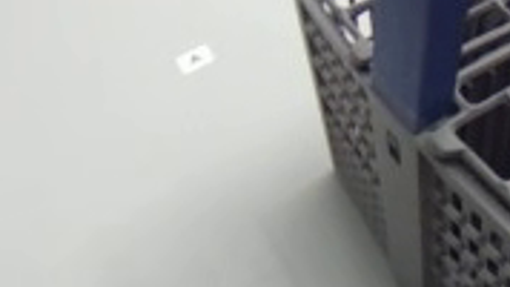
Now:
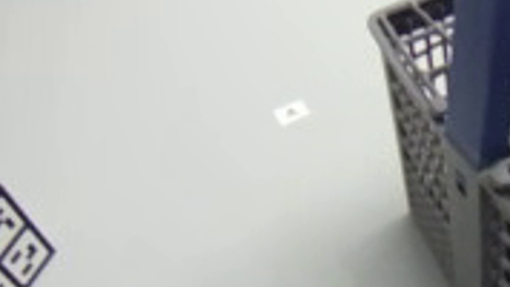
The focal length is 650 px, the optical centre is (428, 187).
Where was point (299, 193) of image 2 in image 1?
[210, 149]
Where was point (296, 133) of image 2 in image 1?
[200, 82]
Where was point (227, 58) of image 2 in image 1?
[132, 0]
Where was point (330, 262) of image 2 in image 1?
[247, 228]
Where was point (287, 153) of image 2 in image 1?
[197, 103]
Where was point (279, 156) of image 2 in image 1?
[188, 107]
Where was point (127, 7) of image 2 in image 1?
out of view
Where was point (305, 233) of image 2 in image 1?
[217, 195]
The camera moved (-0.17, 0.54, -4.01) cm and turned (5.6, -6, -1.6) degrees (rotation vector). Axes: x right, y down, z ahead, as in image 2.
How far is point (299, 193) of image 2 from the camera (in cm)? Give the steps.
Match in image 1: (210, 149)
Lens distortion: too large to triangulate
Depth ~ 33.4 cm
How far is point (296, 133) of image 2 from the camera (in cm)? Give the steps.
Match in image 1: (200, 82)
Lens distortion: too large to triangulate
Depth ~ 36.0 cm
